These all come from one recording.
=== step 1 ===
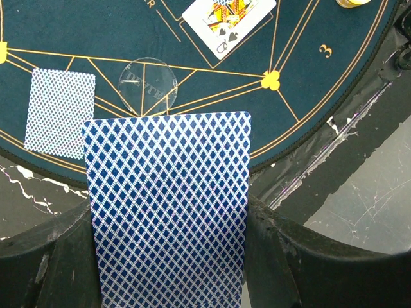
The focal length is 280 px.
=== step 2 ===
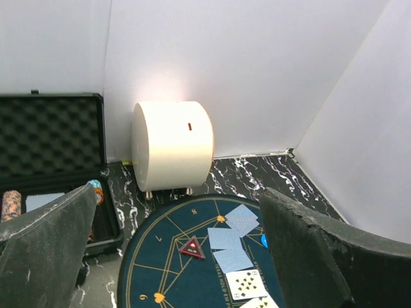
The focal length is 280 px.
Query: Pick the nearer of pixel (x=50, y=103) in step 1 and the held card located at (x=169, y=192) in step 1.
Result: The held card located at (x=169, y=192) in step 1
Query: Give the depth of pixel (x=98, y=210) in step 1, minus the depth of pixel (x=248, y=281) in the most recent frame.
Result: -57.0 centimeters
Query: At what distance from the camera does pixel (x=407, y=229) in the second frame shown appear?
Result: 82.7 centimeters
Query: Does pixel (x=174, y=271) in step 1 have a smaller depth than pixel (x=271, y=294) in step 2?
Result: Yes
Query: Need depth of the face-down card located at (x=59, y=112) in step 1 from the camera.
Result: 28.5 centimeters
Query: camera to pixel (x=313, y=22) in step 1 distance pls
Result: 32.7 centimeters
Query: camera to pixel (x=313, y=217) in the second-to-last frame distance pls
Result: 39.1 centimeters
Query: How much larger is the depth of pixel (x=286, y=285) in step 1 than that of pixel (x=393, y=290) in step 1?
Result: 3.2 centimeters
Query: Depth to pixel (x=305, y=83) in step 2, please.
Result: 97.1 centimeters
